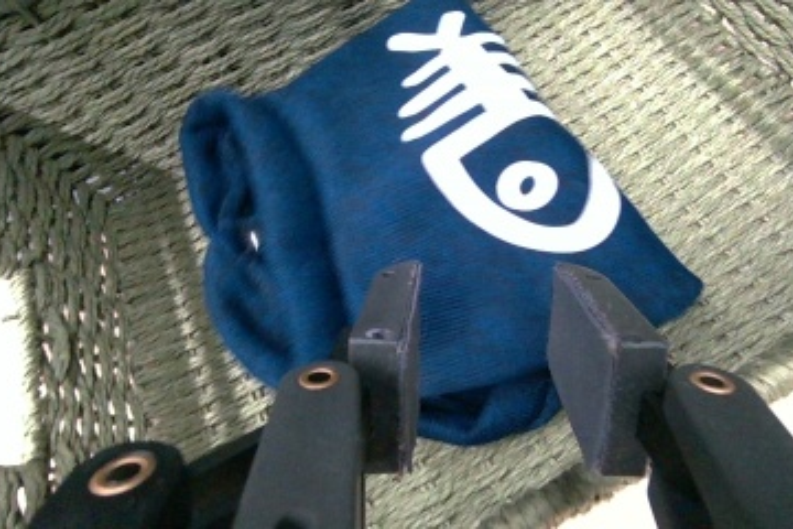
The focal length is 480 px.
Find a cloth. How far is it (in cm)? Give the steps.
Pixel: (335, 179)
Endpoints: (245, 365), (552, 114)
Span in pixels = √((552 − 245)² + (365 − 114)²) = 397 px
Physical span ≈ 16.4 cm
Depth = focal length × physical span ÷ span in pixels = 480 × 16.4 ÷ 397 = 19.8 cm
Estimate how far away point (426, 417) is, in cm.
17.8
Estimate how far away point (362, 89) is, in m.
0.23
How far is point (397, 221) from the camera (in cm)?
19.3
